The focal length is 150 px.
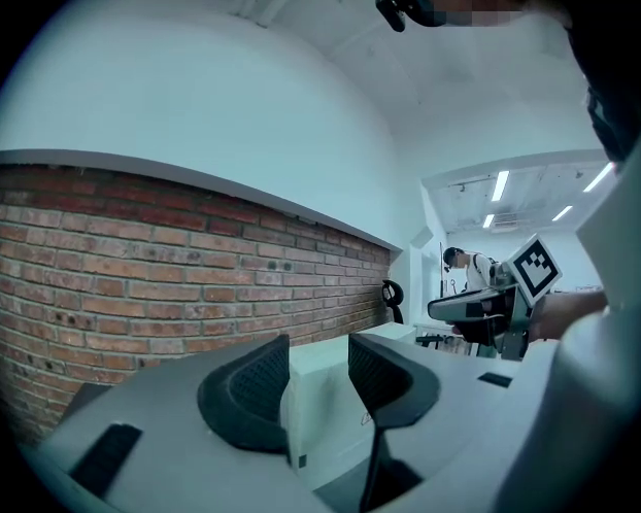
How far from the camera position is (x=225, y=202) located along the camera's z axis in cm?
49.9

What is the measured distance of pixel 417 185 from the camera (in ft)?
4.15

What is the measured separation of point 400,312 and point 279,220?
0.84 metres

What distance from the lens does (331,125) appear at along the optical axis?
743mm

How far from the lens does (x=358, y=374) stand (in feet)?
0.27

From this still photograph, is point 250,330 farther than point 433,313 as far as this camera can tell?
Yes

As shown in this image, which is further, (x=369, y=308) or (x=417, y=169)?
(x=417, y=169)

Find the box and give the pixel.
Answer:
(323, 403)

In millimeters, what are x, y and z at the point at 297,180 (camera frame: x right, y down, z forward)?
(-89, -293, 562)

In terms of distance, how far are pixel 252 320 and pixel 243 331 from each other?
0.05 m

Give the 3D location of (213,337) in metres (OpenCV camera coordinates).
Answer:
(-0.368, 0.280, 0.439)

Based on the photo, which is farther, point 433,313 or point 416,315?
point 416,315

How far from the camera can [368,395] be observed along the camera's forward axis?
6.8cm

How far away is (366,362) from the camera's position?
0.08 meters

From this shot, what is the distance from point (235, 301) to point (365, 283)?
0.85 m

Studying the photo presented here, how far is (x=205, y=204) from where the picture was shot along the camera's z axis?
0.45 meters

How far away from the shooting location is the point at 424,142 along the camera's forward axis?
50.89 inches

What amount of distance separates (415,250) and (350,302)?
3.035 ft
